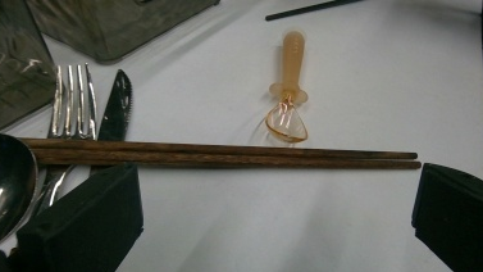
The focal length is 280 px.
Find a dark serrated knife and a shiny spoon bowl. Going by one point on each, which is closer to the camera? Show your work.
Dark serrated knife: at (114, 107), depth ~ 17.0 cm
Shiny spoon bowl: at (3, 184), depth ~ 11.7 cm
Compare the depths: 11.7 < 17.0
Closer to the camera: shiny spoon bowl
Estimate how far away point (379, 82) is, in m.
0.24
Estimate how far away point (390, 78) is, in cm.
24.2
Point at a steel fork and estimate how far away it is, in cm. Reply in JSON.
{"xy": [71, 102], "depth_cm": 16.6}
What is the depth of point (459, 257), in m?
0.07
